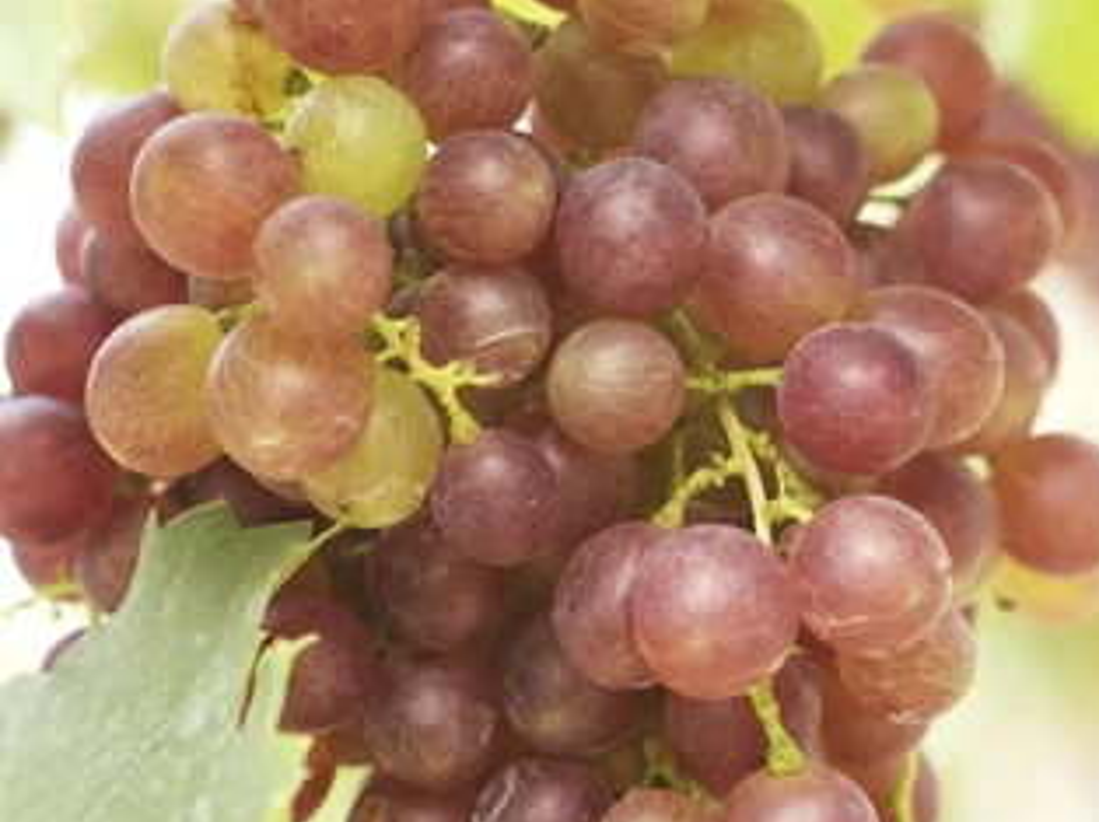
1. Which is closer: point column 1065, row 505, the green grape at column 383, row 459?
the green grape at column 383, row 459
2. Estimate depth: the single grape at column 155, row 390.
around 350 mm
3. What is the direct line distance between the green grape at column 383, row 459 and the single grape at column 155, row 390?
around 26 mm
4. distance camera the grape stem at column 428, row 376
around 344 mm
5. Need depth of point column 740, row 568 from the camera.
around 333 mm
